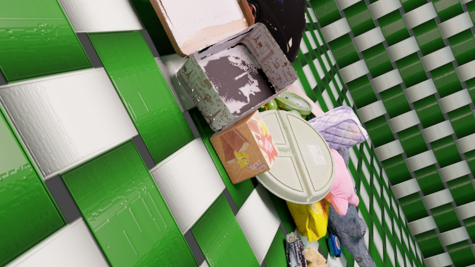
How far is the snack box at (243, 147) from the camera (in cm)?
84.7
